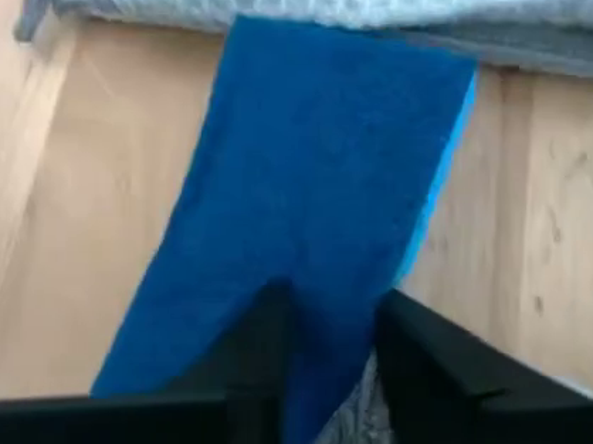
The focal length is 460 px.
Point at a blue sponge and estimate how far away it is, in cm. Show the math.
Pixel: (338, 102)
Opposite edges: (182, 191), (396, 274)
Size in pixels = sqrt((396 - 182)**2 + (274 - 191)**2) = 230 px
Real size ~ 4.9 cm
Distance from the camera = focal length * real size / size in pixels = 460 * 4.9 / 230 = 9.8 cm
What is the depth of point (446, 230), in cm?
9.7
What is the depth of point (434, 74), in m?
0.10
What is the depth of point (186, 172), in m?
0.11
